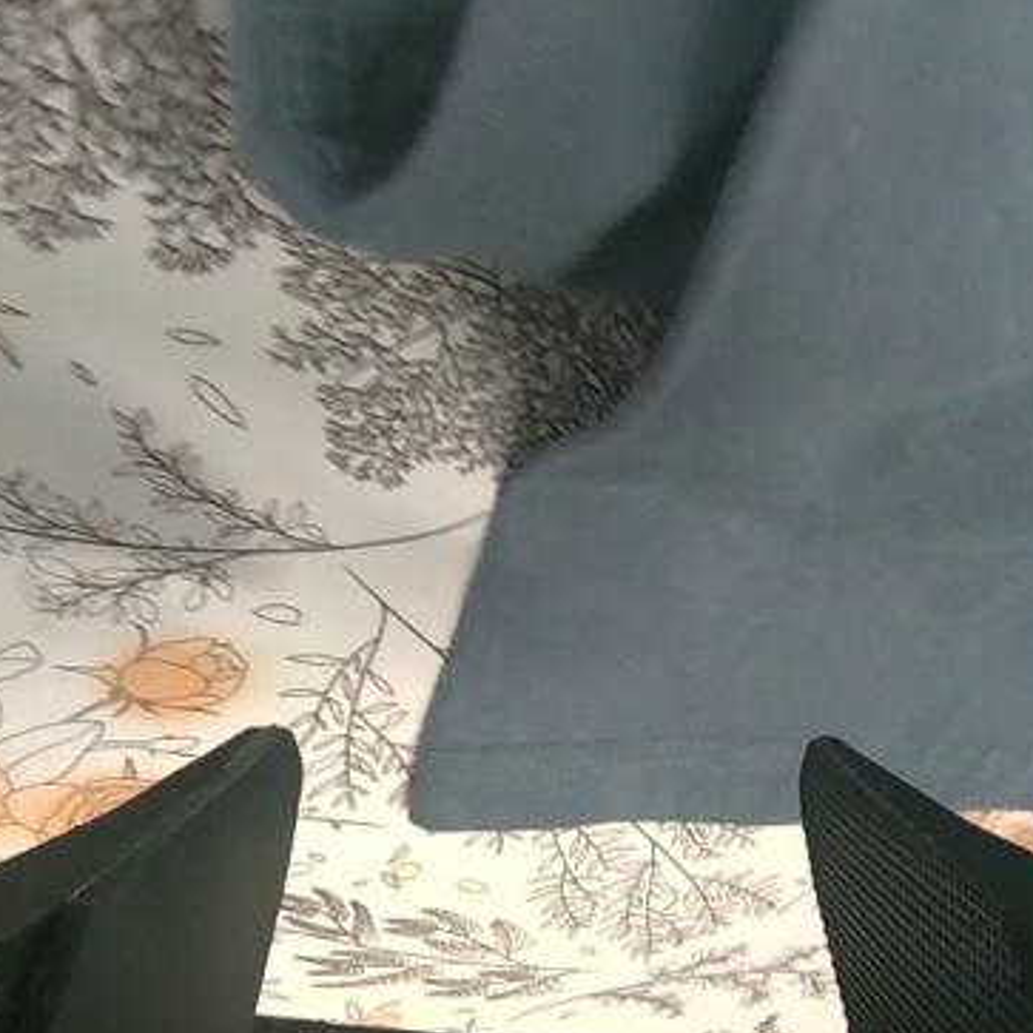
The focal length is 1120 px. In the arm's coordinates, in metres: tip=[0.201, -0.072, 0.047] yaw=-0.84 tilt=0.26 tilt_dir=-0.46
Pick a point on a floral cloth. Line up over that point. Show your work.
Floral cloth: at (69, 473)
Going straight down, the gripper lands at: (487, 581)
Error right in the image ≈ -0.055 m
Error up in the image ≈ 0.029 m
Image right, in the arm's axes = (cos(yaw), sin(yaw)) = (cos(-0.84), sin(-0.84)) = (0.667, -0.745)
Image up, in the arm's axes = (-sin(yaw), cos(yaw)) = (0.745, 0.667)
Move = error right × image right + error up × image up = -0.055 × (0.667, -0.745) + 0.029 × (0.745, 0.667) = (-0.015, 0.060) m
New position = tip + move = (0.201, -0.072) + (-0.015, 0.060) = (0.186, -0.012) m
Length of the move = √((-0.015)² + 0.060²) = 0.062 m
Lined up already (within 0.02 m)? 0.062 ≥ 0.02, so no
